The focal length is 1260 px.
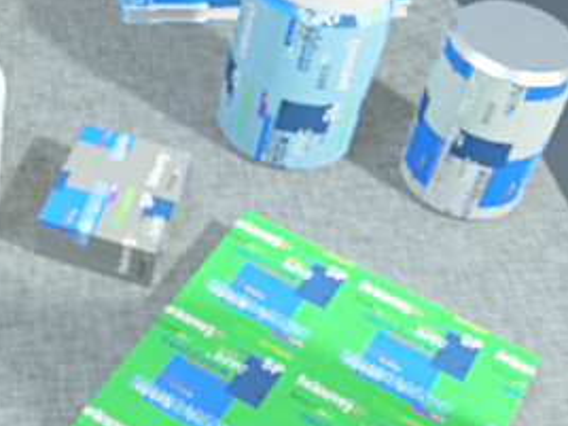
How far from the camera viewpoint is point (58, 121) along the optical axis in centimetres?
74.6

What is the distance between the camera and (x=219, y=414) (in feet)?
1.959

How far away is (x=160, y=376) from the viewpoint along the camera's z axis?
0.605 metres

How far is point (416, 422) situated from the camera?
61.9 cm

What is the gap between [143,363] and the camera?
1.996 ft
